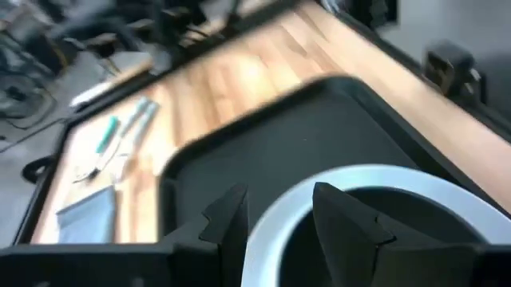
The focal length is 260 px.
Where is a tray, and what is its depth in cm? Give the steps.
Position in the image: (330, 127)
Endpoints: (162, 174), (415, 131)
Size in pixels = sqrt((415 - 162)^2 + (174 - 131)^2) = 257 px
Physical size ≈ 41.8 cm
Depth = focal length * physical size / size in pixels = 260 * 41.8 / 257 = 42.3 cm
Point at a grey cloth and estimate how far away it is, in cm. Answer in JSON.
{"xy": [85, 218], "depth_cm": 47.4}
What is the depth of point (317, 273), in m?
0.281
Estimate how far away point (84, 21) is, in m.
0.444
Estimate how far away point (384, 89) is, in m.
0.432
